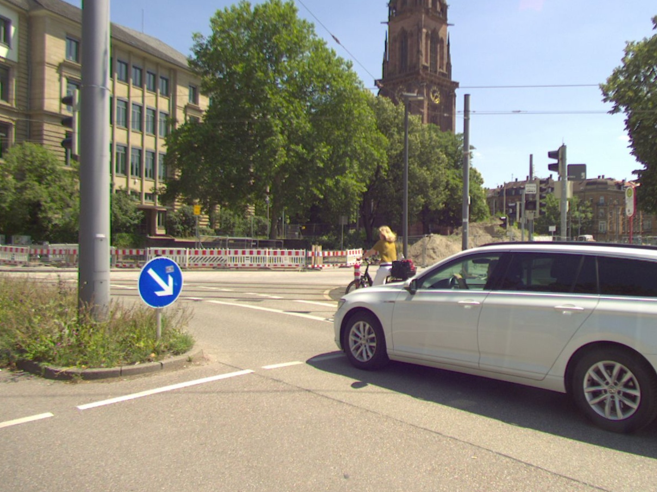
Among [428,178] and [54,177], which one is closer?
[54,177]

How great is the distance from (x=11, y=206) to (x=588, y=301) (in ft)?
138

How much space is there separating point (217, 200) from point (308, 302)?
104 ft

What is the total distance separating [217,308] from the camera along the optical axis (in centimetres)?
1236

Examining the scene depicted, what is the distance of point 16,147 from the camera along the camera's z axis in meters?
39.6

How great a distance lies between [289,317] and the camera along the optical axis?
1080 centimetres

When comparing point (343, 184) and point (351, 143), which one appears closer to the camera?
point (343, 184)

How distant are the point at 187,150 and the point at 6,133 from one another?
15.8 m

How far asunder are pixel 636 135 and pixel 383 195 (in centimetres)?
2307

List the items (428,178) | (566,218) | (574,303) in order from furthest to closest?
(428,178), (566,218), (574,303)

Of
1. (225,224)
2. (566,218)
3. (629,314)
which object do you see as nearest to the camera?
(629,314)

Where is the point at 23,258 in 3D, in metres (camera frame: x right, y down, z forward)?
(-16.72, 0.66, 32.56)

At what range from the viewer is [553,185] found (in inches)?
439

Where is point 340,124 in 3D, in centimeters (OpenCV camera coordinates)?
(108, -974, 4476)

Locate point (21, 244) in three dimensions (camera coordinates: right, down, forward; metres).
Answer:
(-20.74, -0.18, 40.05)

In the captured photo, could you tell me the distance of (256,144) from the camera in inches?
1720

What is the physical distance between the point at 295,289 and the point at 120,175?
43103 mm

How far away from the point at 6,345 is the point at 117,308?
182cm

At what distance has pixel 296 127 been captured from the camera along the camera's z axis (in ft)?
135

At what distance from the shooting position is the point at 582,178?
10843mm

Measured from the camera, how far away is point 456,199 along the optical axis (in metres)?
75.2

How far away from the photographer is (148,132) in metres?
58.2

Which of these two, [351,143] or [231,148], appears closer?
[231,148]
